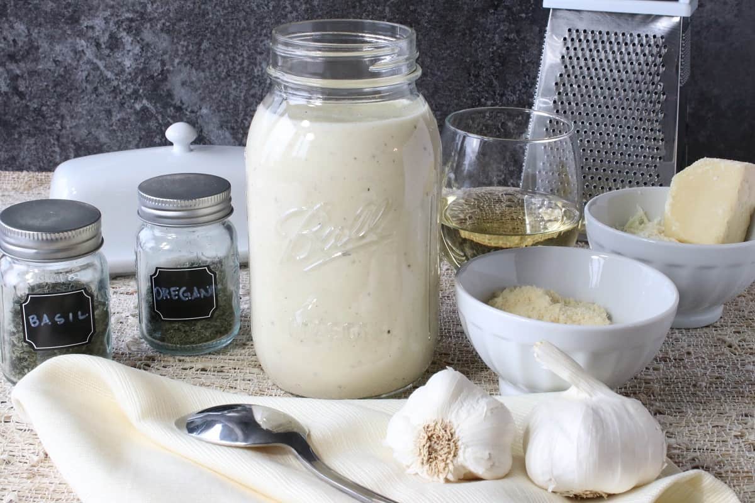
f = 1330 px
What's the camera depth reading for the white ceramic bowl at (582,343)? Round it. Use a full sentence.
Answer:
The white ceramic bowl at (582,343) has a depth from the camera of 59 centimeters.
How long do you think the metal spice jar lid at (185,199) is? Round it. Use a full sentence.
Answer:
Measured along its longest side, the metal spice jar lid at (185,199) is about 5 centimeters.
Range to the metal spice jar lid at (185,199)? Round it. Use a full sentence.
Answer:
Seen from the camera, the metal spice jar lid at (185,199) lies at a depth of 65 centimeters.
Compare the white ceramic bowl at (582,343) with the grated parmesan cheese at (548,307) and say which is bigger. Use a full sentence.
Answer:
Between the white ceramic bowl at (582,343) and the grated parmesan cheese at (548,307), the one that would be longer end to end is the white ceramic bowl.
